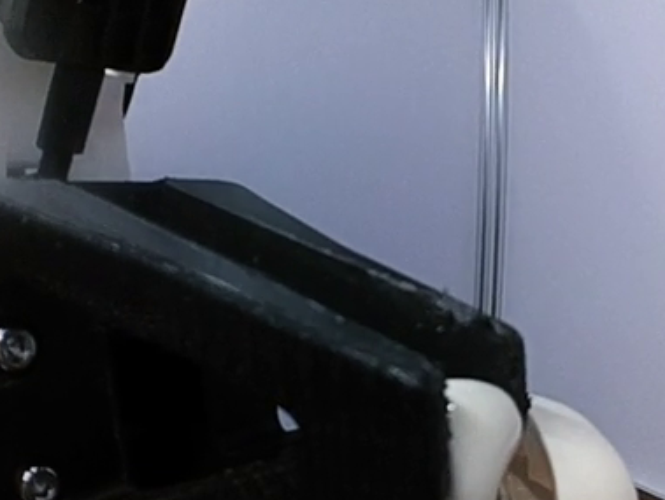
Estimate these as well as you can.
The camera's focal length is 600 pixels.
Which is nearest the camera out of the surface at (x=578, y=183) and the surface at (x=662, y=411)?
The surface at (x=662, y=411)
Estimate the distance that separates the surface at (x=188, y=97) and the surface at (x=474, y=155).
~43.5 centimetres
Estimate the distance from the camera to the surface at (x=309, y=479).
~5.9 centimetres
i need the depth for the surface at (x=623, y=239)
~67.4 centimetres
how far away is the surface at (x=578, y=183) from the surface at (x=662, y=411)
~31.8 centimetres
